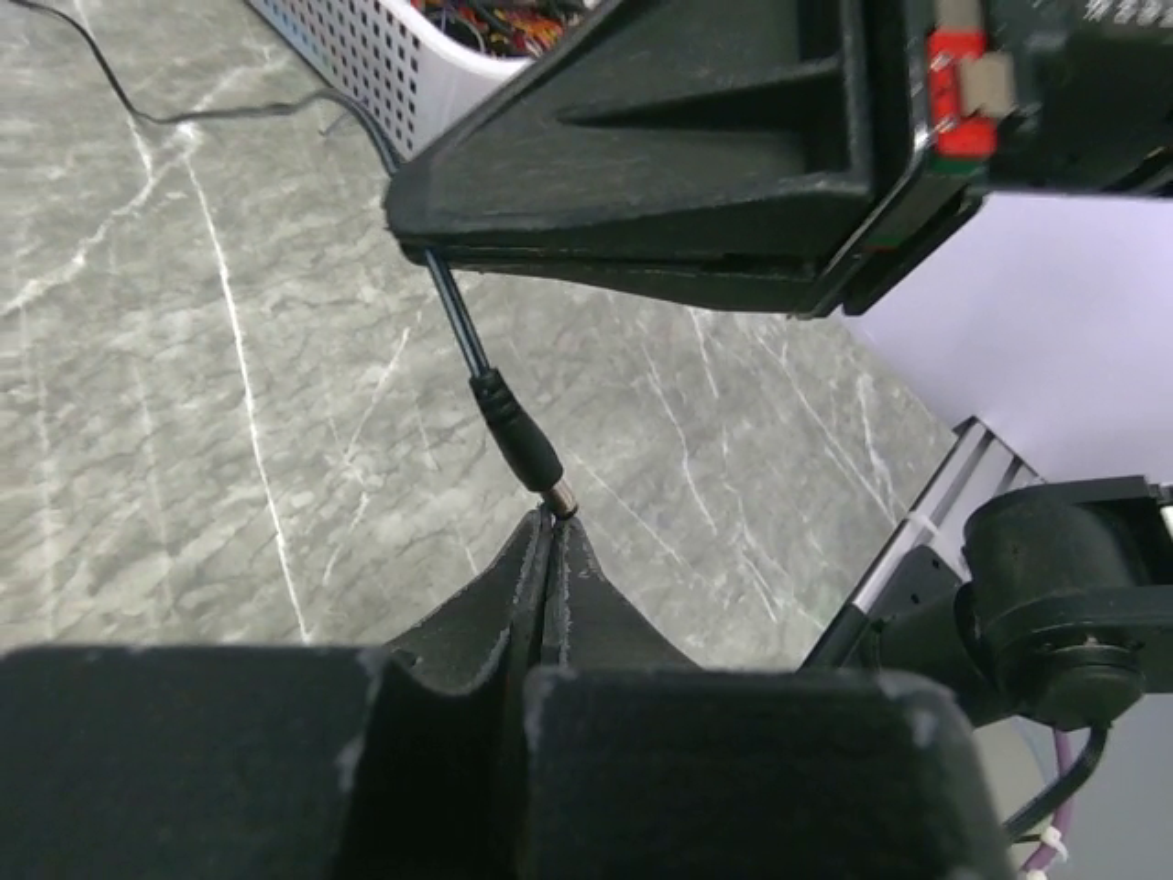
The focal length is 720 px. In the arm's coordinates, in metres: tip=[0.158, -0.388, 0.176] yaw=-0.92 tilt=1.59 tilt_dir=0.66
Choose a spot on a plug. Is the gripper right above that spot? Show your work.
Plug: at (523, 442)
Going straight down, the gripper lands at: (375, 750)
Offset right in the picture ≈ -0.016 m (as if seen from straight overhead; perspective puts the point's pixel right of the landing spot)
Offset up in the picture ≈ 0.000 m
Picture right, in the arm's axes = (cos(yaw), sin(yaw)) = (cos(-0.92), sin(-0.92)) = (0.606, -0.796)
Picture up, in the arm's axes = (-sin(yaw), cos(yaw)) = (0.796, 0.606)
Move = offset right * picture right + offset up * picture up = -0.016 * (0.606, -0.796) + 0.000 * (0.796, 0.606) = (-0.010, 0.013) m
Goal = tip + move = (0.158, -0.388) + (-0.010, 0.013) = (0.148, -0.375) m
Length of the move = sqrt((-0.010)^2 + 0.013^2) = 0.016 m
Lined up (within 0.02 m)? 0.016 < 0.02, so yes
